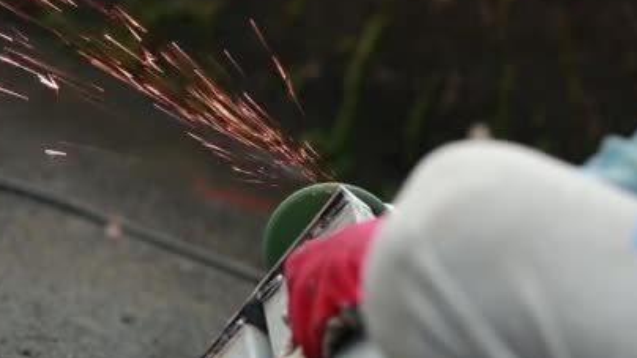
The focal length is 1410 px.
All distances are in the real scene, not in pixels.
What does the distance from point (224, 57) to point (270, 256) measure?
2.05 m

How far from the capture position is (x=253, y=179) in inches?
174

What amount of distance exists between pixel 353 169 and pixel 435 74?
0.39 metres

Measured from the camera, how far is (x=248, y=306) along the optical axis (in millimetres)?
2306

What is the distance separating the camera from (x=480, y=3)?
4.21 metres

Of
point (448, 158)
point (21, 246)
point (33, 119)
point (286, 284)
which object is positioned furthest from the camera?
point (33, 119)

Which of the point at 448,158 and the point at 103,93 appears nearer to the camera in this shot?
the point at 448,158

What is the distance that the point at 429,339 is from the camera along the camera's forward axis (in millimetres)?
1368

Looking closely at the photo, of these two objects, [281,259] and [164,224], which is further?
[164,224]

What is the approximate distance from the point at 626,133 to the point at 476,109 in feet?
1.51

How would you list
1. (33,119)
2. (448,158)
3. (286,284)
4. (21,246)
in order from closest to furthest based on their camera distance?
(448,158) < (286,284) < (21,246) < (33,119)

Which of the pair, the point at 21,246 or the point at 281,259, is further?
the point at 21,246

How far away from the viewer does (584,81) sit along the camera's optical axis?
4147 millimetres

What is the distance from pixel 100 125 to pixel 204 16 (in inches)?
19.8

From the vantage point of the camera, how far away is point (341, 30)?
4.37 meters

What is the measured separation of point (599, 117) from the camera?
4163 millimetres

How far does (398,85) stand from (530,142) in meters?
0.44

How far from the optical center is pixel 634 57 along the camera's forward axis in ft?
13.4

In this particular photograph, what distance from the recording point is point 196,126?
450cm

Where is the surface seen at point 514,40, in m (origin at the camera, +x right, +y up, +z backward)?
(0.59, 0.42, -4.20)

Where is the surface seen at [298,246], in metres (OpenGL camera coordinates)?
(-0.03, -0.11, -2.28)

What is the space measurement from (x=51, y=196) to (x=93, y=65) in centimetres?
92

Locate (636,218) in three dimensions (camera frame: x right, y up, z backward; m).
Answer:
(0.30, -0.04, -1.34)
